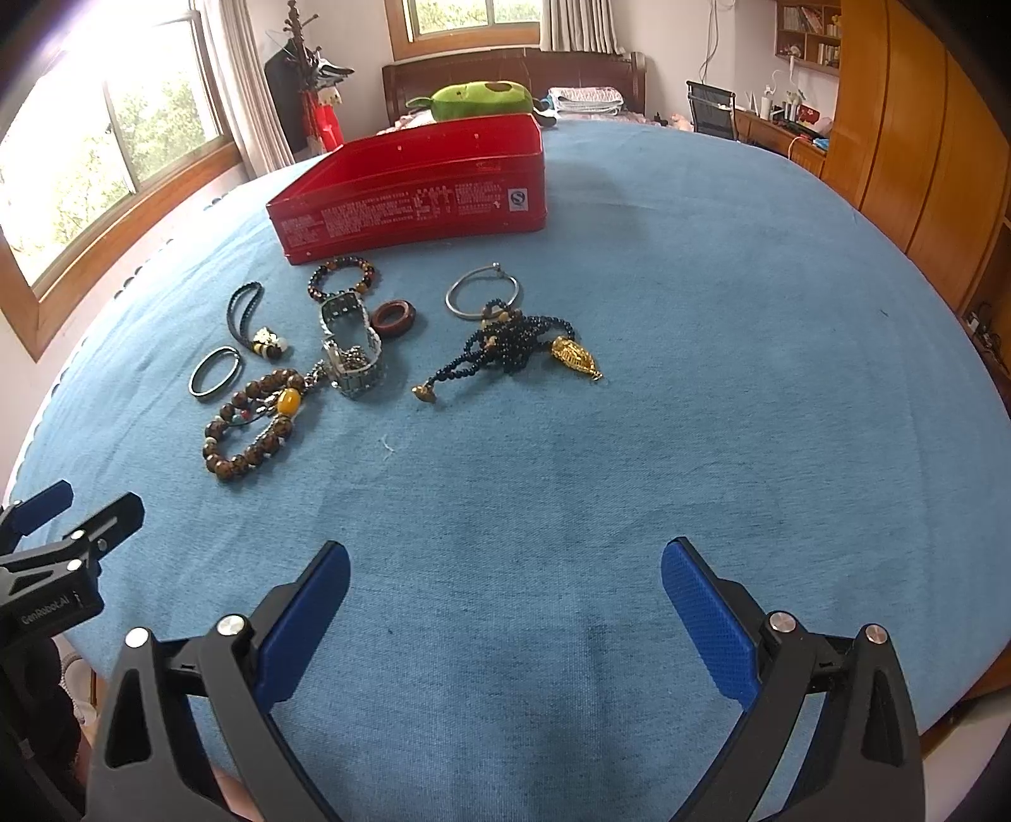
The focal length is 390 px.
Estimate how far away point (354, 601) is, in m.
0.140
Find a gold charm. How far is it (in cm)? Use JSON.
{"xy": [567, 349], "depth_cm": 19.9}
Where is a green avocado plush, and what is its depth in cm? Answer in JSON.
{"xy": [482, 98], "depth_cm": 48.2}
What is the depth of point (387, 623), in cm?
13.5
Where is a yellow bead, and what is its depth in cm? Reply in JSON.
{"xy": [289, 401], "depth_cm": 19.2}
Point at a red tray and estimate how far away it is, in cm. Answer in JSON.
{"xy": [458, 178], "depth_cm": 25.0}
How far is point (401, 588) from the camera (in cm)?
14.3
